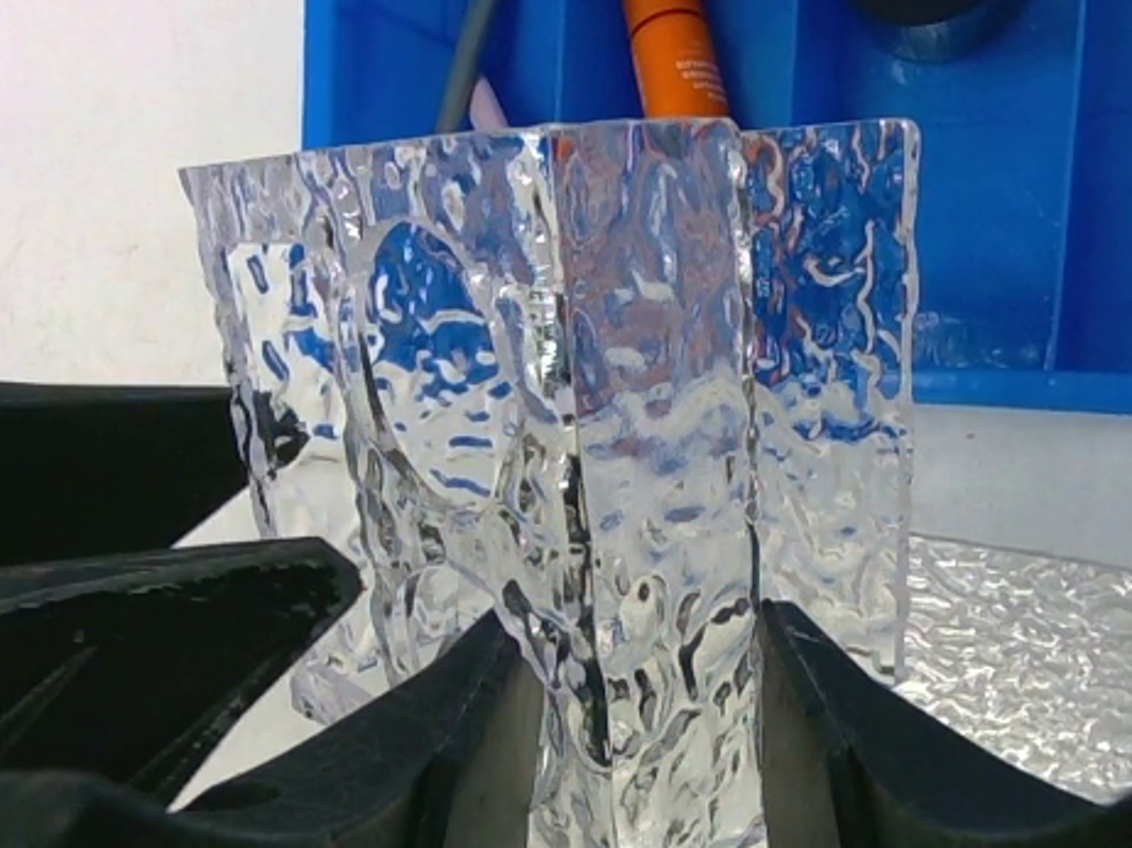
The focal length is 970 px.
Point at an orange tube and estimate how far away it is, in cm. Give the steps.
Pixel: (675, 52)
Edge pixels: (633, 50), (707, 32)
Apparent size = sqrt((707 - 633)**2 + (50 - 32)**2) = 76 px
True size ~ 2.7 cm
Distance from the camera = focal length * true size / apparent size = 970 * 2.7 / 76 = 34.5 cm
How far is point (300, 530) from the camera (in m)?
0.162
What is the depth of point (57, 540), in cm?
18.1
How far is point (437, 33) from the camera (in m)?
0.384
